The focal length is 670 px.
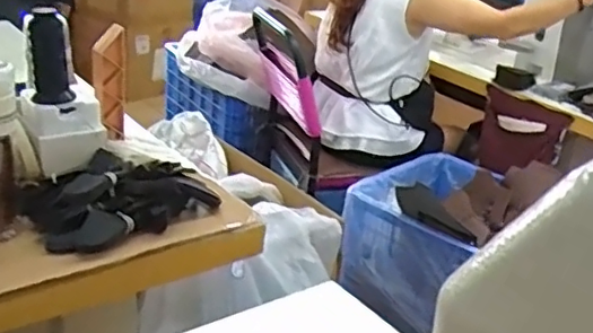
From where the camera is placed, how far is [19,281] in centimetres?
70.8

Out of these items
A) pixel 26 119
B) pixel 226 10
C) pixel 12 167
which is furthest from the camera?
pixel 226 10

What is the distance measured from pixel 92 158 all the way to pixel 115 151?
0.149 feet

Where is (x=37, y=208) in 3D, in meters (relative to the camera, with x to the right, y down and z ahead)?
(-0.311, 0.050, 0.814)

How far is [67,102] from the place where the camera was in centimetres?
93.2

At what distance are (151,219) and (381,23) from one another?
998 millimetres

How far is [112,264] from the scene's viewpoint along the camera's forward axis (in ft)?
2.509

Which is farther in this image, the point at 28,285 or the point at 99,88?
the point at 99,88

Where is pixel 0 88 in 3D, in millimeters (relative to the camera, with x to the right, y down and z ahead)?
(-331, -87, 760)

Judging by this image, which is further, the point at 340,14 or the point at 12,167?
the point at 340,14

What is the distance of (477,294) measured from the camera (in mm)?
89

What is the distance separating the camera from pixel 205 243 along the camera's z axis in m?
0.834

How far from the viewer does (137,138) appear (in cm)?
104.8

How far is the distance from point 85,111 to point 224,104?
43.86 inches

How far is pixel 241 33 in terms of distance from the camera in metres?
2.041

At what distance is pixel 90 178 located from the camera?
81.8cm

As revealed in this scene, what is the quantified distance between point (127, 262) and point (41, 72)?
303mm

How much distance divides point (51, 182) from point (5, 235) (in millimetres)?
101

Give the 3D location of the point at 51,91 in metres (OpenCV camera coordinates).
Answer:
(-0.332, -0.101, 0.917)

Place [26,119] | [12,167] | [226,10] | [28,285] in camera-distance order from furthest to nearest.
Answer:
[226,10] > [26,119] > [12,167] > [28,285]

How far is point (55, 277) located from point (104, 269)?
0.175 feet

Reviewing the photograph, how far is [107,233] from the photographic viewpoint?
31.07 inches

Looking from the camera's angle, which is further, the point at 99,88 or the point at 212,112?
the point at 212,112
